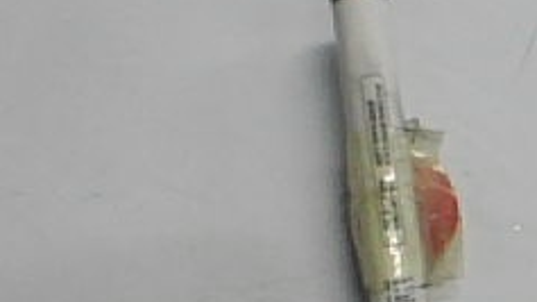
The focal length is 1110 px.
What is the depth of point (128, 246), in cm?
30.2
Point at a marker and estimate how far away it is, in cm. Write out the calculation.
Pixel: (379, 160)
Opposite edges: (352, 235), (419, 226)
Size in the image = sqrt((419 - 352)**2 + (235 - 226)**2) = 68 px
True size ~ 1.8 cm
Depth = focal length * true size / size in the image = 1110 * 1.8 / 68 = 29.4 cm
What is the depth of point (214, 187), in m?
0.30
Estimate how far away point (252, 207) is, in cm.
30.5
